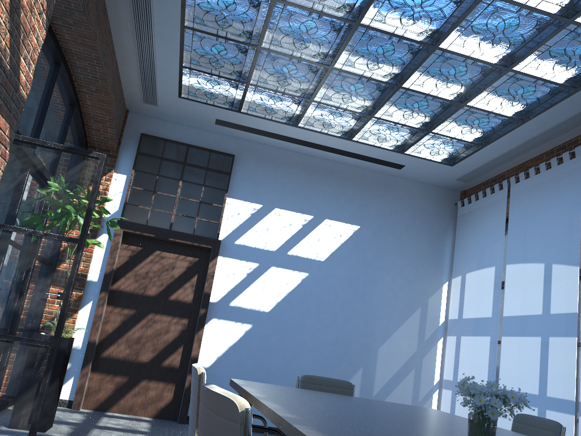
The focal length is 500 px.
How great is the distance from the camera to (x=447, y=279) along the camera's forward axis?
25.3 feet

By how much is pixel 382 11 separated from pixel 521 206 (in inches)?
132

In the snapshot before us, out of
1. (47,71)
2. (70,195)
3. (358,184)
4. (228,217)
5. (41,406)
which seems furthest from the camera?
(358,184)

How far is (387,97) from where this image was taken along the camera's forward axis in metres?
5.64

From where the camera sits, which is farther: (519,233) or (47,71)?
(519,233)

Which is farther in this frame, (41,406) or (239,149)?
(239,149)

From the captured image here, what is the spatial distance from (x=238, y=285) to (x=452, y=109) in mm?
3560

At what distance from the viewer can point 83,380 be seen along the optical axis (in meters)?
6.23

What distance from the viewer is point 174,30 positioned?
5.02 metres

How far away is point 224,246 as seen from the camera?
7.03 m

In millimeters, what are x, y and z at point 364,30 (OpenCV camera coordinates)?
(675, -1888, 4585)

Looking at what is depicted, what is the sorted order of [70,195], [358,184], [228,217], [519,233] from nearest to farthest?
[70,195], [519,233], [228,217], [358,184]

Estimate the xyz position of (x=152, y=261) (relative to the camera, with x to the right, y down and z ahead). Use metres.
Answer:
(-1.87, 0.32, 6.82)

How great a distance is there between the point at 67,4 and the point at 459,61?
3492mm

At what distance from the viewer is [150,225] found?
6.80 m

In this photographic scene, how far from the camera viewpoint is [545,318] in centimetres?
554

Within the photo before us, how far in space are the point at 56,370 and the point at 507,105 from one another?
5361mm

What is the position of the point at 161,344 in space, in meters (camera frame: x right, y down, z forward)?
(-1.70, 1.41, 6.66)

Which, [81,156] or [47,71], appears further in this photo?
[47,71]

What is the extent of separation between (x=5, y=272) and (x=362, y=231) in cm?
491

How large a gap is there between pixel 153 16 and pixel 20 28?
2.17m

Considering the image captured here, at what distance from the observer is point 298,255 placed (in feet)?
23.8

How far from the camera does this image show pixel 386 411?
129 inches
